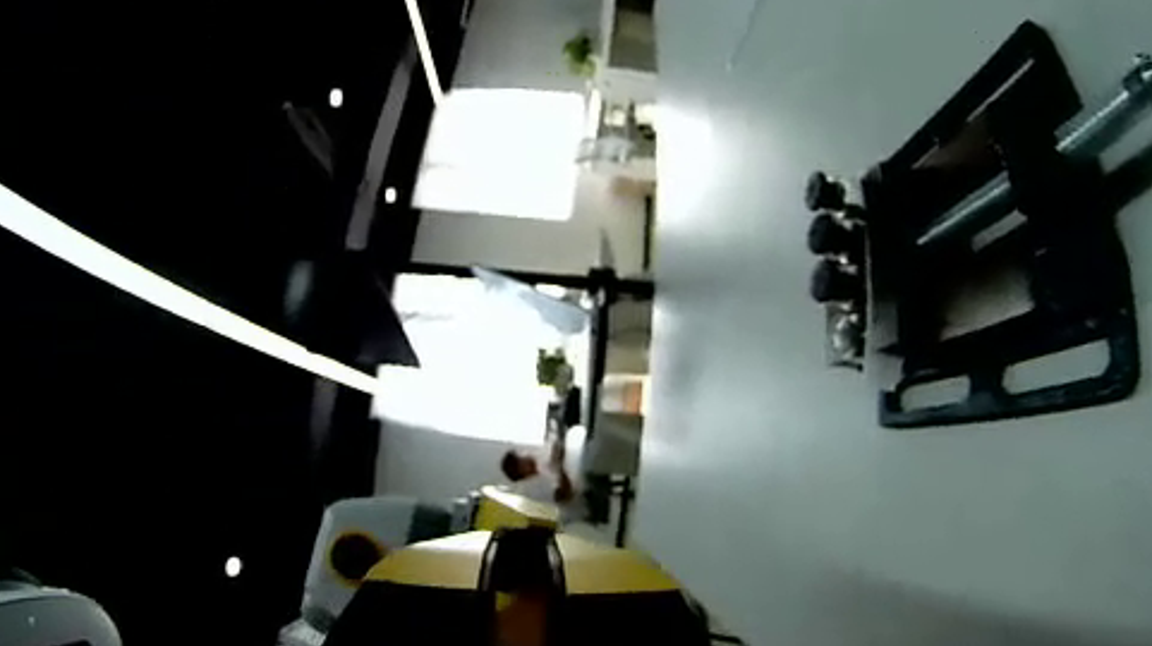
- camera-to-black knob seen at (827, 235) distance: 19 cm
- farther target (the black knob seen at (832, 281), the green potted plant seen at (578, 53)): The green potted plant
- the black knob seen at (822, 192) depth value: 19 cm
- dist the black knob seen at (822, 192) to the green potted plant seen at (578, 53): 449 cm
